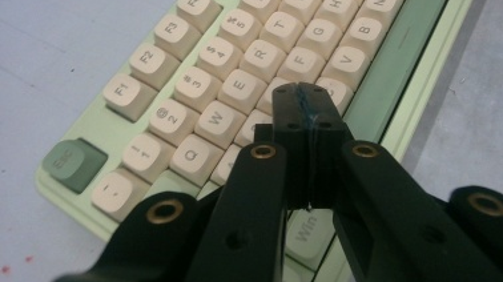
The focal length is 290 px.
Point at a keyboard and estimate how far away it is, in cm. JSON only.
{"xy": [192, 80], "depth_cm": 13.2}
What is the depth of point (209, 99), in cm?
13.3
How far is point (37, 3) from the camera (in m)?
0.225
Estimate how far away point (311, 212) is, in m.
0.108
